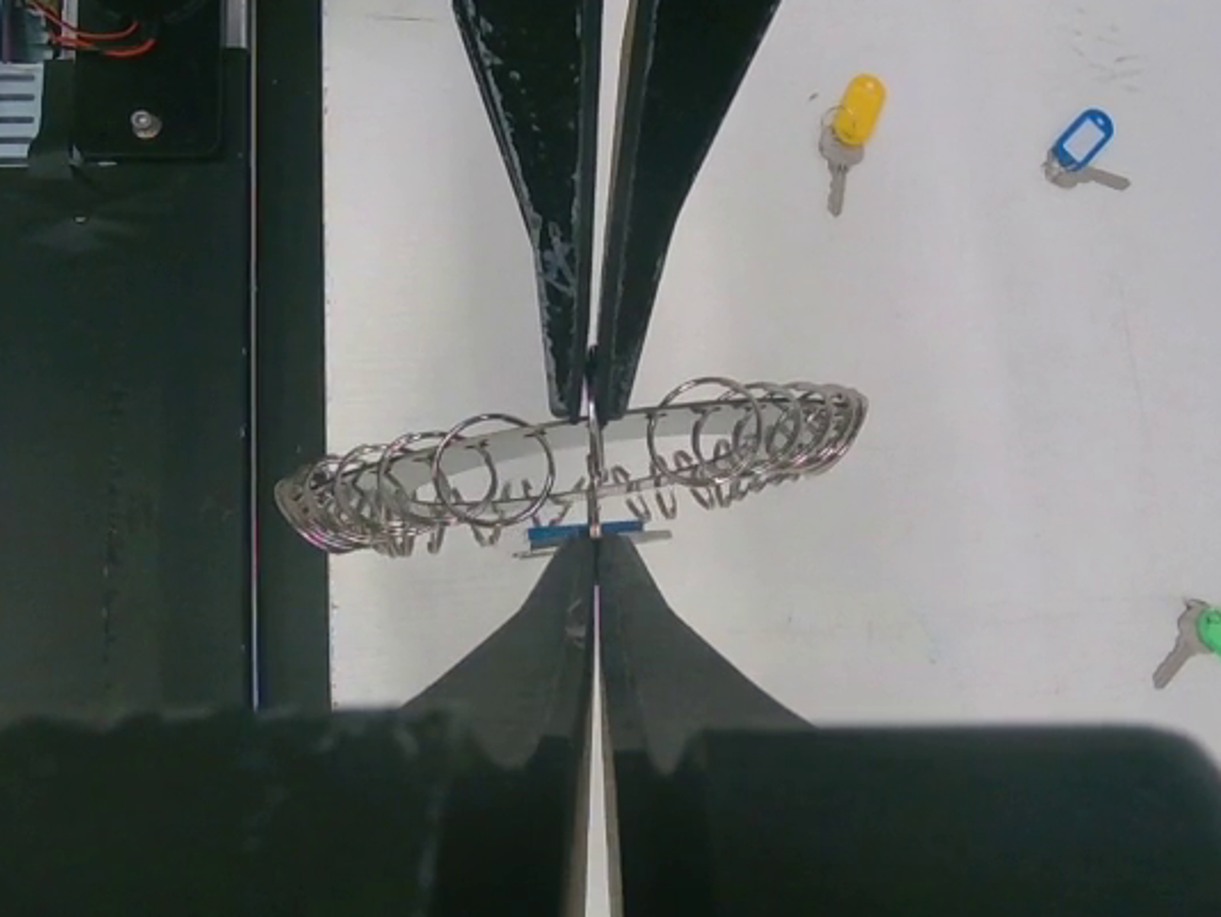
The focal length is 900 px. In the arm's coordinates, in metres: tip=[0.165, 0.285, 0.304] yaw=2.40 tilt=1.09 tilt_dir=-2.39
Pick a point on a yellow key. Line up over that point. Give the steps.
Yellow key: at (863, 101)
Where the gripper would land: (513, 608)
Error right in the image ≈ 0.188 m
Error up in the image ≈ 0.281 m
Image right, in the arm's axes = (cos(yaw), sin(yaw)) = (cos(2.40), sin(2.40)) = (-0.737, 0.675)
Image up, in the arm's axes = (-sin(yaw), cos(yaw)) = (-0.675, -0.737)
Move = error right × image right + error up × image up = 0.188 × (-0.737, 0.675) + 0.281 × (-0.675, -0.737) = (-0.328, -0.080) m
Target = tip + move = (0.165, 0.285) + (-0.328, -0.080) = (-0.163, 0.205) m
Length of the move = √((-0.328)² + (-0.080)²) = 0.338 m
Lined up before moving (within 0.02 m)? 0.338 ≥ 0.02, so no
